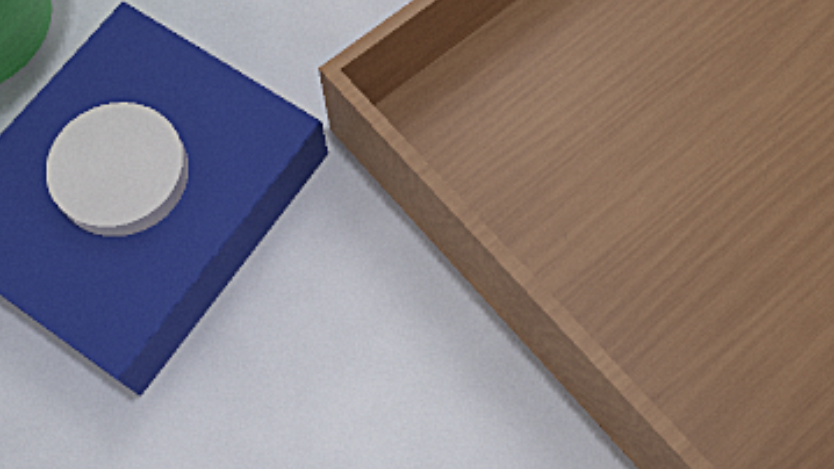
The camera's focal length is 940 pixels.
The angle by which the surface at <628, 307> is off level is 0°.
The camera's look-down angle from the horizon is 69°.
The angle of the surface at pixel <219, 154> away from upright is 90°.
